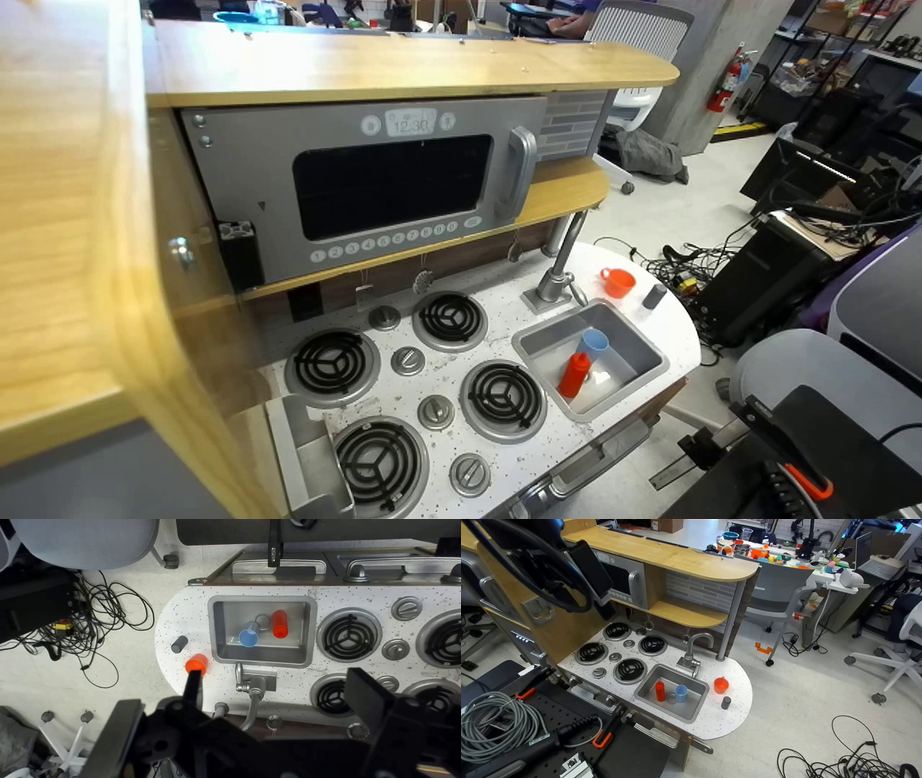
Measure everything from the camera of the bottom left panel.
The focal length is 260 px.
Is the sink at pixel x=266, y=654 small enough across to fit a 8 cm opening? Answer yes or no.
No

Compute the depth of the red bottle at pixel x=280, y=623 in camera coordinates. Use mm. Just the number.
590

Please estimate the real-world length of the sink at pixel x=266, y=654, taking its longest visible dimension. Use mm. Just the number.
256

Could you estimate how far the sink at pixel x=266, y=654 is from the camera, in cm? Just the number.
66.6

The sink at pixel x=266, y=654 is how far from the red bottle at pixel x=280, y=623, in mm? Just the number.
107

